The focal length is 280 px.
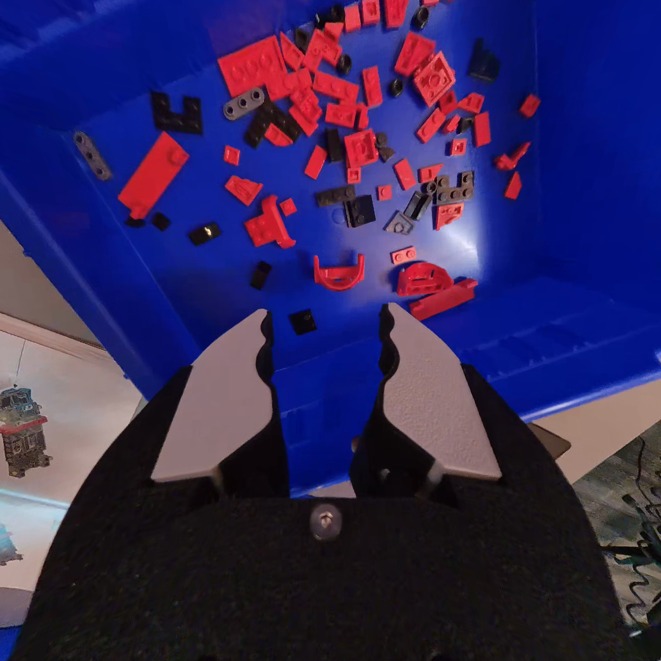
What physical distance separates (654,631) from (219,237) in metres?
1.718

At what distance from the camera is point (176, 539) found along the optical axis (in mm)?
47

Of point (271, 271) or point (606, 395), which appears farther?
point (271, 271)

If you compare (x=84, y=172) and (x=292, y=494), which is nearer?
(x=292, y=494)

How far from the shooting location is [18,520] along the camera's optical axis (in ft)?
0.920

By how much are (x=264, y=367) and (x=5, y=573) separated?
48.7cm

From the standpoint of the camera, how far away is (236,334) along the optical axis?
0.105m

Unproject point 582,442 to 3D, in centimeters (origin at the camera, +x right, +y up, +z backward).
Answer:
(29.2, -12.9, -32.1)

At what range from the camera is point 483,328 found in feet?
0.599

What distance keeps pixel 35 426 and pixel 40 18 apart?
0.276 meters

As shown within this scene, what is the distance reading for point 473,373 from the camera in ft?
0.286

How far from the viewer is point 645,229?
0.449 feet

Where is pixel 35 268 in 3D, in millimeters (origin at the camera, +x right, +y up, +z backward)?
(-194, 41, -182)

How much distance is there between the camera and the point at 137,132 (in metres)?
0.152

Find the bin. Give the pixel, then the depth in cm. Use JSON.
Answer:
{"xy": [590, 107], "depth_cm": 13.9}

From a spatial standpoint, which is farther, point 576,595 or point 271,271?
point 271,271

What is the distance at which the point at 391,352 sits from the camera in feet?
0.319

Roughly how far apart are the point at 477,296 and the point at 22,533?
500 millimetres
